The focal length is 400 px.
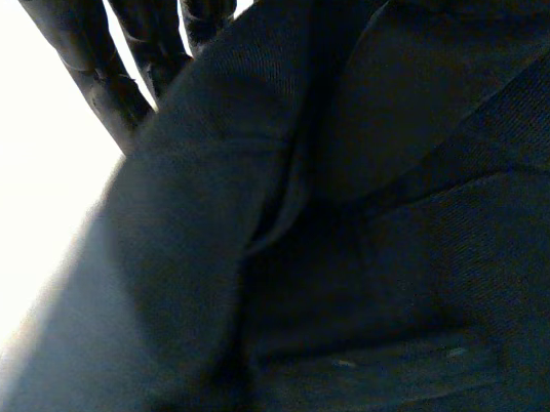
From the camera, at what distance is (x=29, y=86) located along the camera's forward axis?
58.2cm

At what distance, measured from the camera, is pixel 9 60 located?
590 millimetres

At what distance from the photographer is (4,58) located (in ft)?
1.93

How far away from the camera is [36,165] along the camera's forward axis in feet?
1.79

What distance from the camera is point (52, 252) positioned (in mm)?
516

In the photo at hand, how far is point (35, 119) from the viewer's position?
1.863 ft

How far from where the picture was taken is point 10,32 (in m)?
0.60

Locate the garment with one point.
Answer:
(348, 253)

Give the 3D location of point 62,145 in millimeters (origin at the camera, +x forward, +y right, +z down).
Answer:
(562, -303, -87)

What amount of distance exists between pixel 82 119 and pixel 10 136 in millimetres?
98

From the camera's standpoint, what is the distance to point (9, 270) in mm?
501

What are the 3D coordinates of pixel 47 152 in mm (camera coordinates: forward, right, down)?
(556, -320, -76)
